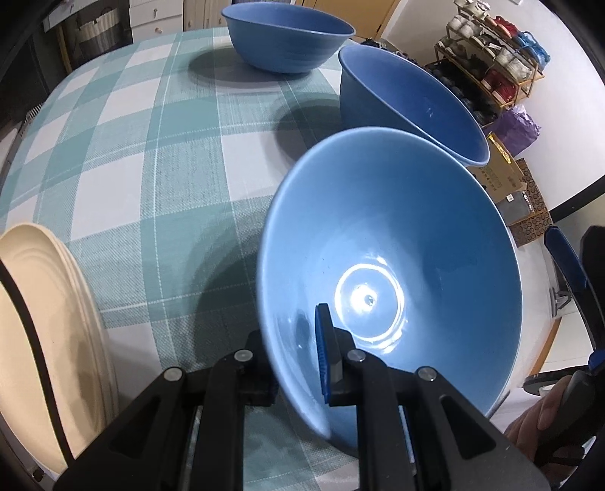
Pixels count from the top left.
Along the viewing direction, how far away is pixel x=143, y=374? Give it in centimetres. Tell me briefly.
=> Relative to the camera, pixel x=143, y=374 sits at a depth of 11.4 centimetres.
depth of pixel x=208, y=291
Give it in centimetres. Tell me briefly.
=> Pixel x=208, y=291 lies at roughly 14.4 centimetres from the camera.
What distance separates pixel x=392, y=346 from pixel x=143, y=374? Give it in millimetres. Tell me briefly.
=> The real-world distance between pixel x=392, y=346 and pixel x=143, y=374 is approximately 178 millimetres.
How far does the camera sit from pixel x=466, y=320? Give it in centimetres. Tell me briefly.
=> Pixel x=466, y=320 appears at a camera distance of 13.0 centimetres.
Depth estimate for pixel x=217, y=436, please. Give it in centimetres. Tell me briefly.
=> Pixel x=217, y=436 sits 4.1 centimetres from the camera.
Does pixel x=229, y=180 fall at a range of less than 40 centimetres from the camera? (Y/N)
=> Y
